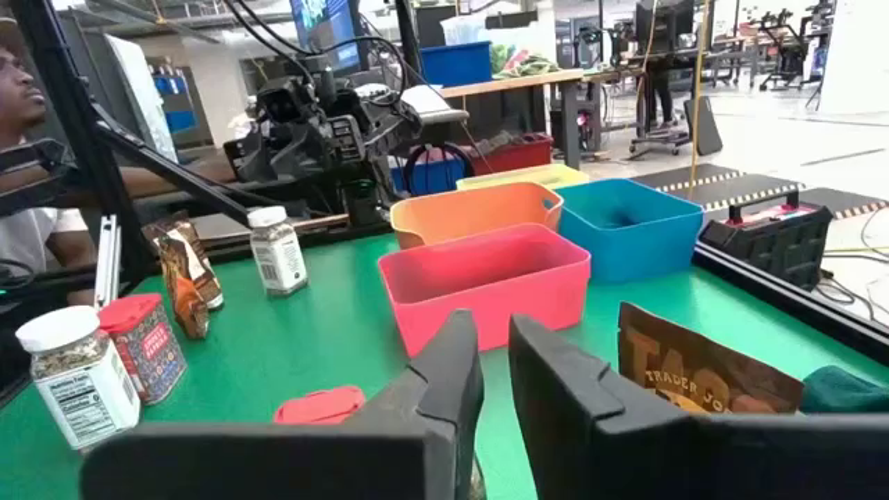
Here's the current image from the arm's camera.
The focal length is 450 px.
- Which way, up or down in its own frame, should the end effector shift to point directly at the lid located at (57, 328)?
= down
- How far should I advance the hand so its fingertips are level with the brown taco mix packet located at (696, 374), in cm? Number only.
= 6.5
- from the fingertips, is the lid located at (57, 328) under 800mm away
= Yes.
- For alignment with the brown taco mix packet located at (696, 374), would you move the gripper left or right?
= right
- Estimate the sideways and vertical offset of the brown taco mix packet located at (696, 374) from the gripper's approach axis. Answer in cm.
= right by 9.4, down by 6.0
